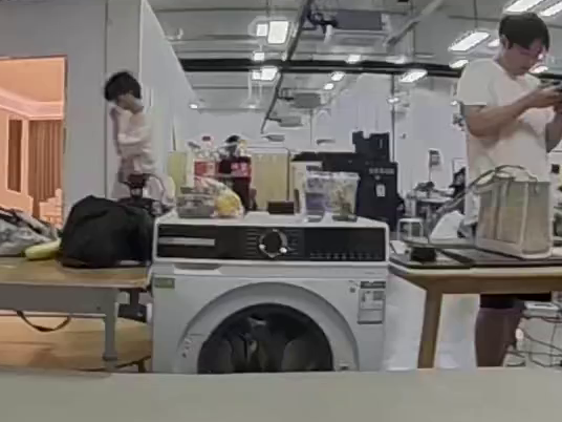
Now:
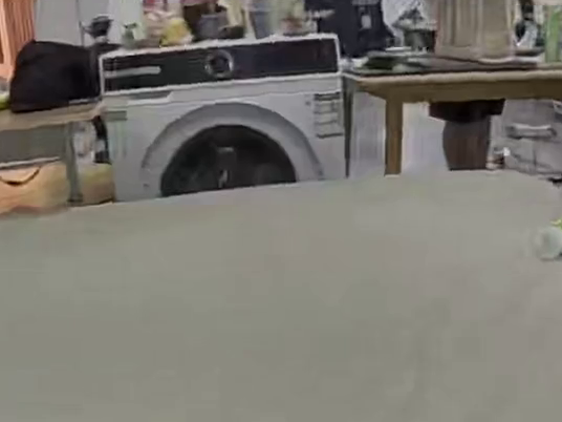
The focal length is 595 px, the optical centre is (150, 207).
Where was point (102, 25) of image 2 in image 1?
[141, 178]
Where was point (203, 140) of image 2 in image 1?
[244, 314]
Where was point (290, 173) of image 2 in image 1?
[328, 356]
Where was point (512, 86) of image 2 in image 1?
[548, 281]
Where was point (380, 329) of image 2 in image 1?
out of view
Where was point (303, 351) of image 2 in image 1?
out of view
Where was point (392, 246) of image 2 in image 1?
out of view
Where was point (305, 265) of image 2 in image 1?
out of view
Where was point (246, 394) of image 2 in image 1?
out of view
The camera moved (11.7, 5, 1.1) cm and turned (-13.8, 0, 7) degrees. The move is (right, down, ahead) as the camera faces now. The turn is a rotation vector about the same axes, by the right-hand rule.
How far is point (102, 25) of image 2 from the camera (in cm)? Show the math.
In image 1: (141, 178)
Lens distortion: small
Corrected for the turn = (141, 178) rotated by (13.8, 0, -7) degrees = (128, 32)
Shift in x = 128 - 102 = 26 px
Pixels from centre = 128 - 150 = -22 px
Depth = (focal length * move right - pixels from centre * move ahead) / shift = (595 * 11.7 - (-22) * 1.1) / 26 = (6961.5 - (-24.2)) / 26 = 6985.7 / 26 = 268.7 cm
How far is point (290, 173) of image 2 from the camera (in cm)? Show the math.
In image 1: (328, 356)
Lens distortion: too large to triangulate
Depth by eye ~ 145.8 cm
